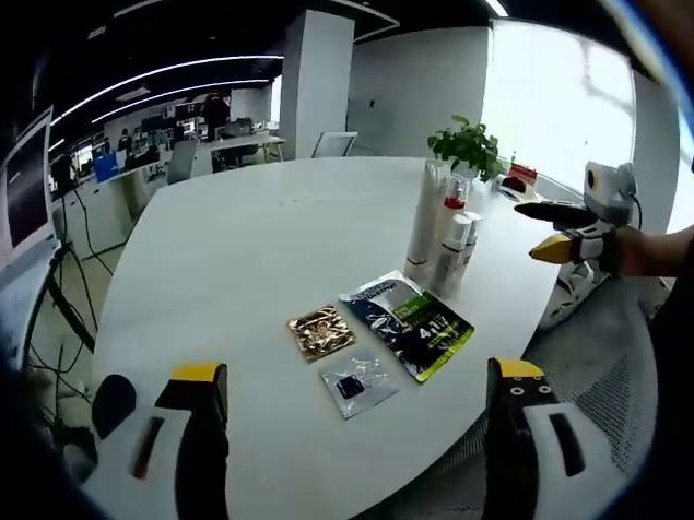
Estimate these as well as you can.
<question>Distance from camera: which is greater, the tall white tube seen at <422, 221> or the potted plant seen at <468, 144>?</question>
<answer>The potted plant is further.</answer>
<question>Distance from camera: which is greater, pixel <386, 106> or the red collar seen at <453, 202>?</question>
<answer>Pixel <386, 106> is further.</answer>
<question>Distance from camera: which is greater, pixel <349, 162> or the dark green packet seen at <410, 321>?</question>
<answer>Pixel <349, 162> is further.</answer>
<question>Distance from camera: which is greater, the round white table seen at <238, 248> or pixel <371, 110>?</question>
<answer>Pixel <371, 110> is further.</answer>
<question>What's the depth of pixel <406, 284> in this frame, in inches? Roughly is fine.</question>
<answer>That's 14 inches.</answer>
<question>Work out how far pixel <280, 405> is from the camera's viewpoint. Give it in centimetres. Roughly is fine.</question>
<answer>Somewhere near 19 centimetres.</answer>
